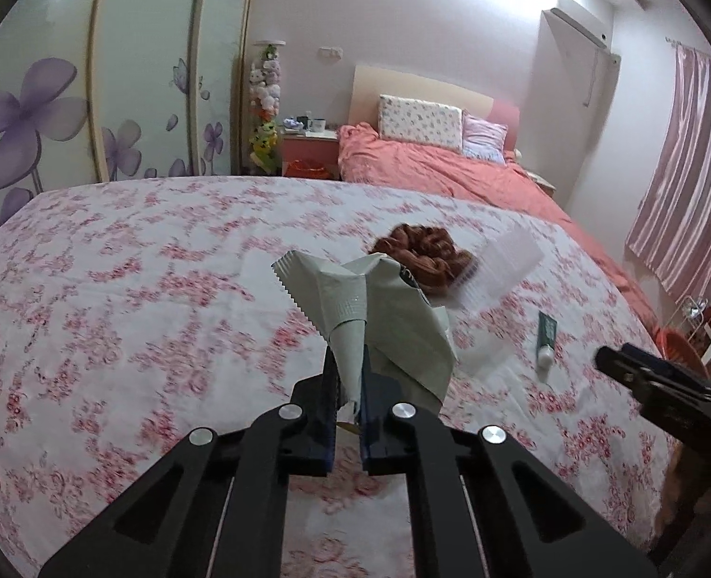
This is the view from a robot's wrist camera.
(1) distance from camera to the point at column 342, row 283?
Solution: 97 millimeters
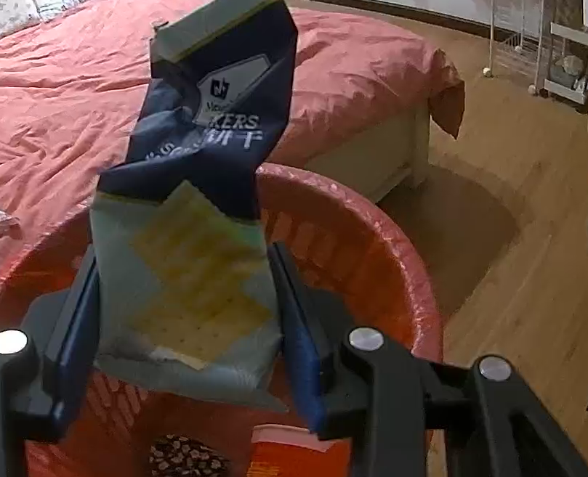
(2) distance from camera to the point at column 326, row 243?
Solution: 316 millimeters
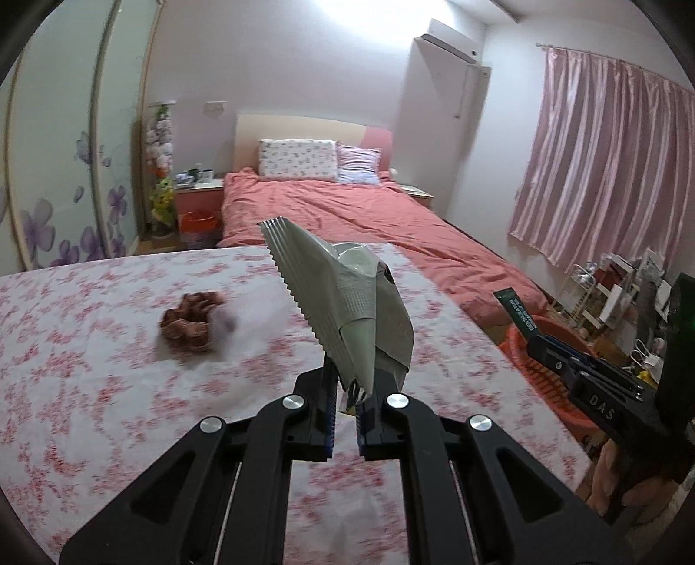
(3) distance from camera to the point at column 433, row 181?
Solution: 2945 millimeters
